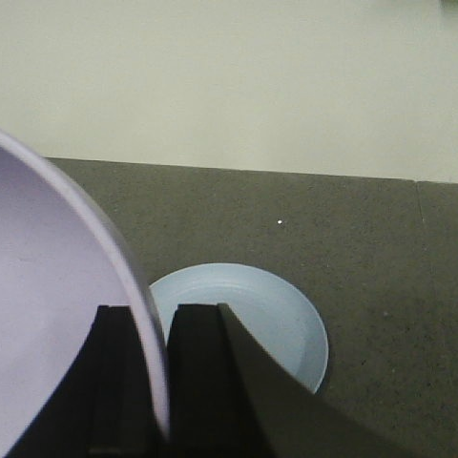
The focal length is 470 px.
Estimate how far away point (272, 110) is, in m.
0.757
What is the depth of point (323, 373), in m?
0.452
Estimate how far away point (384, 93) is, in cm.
69.0
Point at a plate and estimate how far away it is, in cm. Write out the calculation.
Position in the image: (275, 312)
Edges: (155, 282), (327, 345)
Size in pixels = sqrt((327 - 155)**2 + (345 - 282)**2) = 183 px
Real size ~ 20.6 cm
Distance = focal length * real size / size in pixels = 470 * 20.6 / 183 = 52.9 cm
